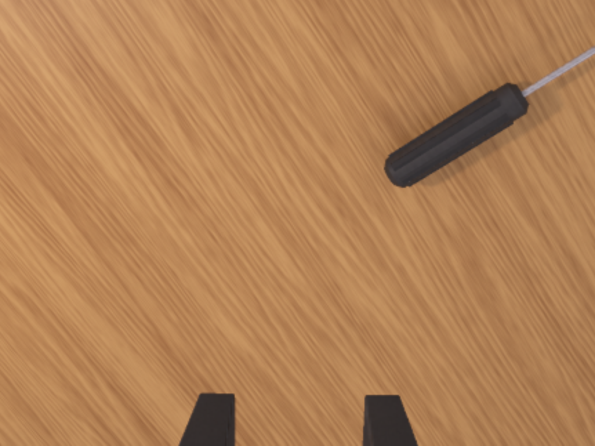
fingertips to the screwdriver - right 7.3cm, up 0.5cm, forward 20.3cm
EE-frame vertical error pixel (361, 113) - up 0.6cm
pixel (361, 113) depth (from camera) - 32.0cm
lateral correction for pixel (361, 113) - right 2.7cm
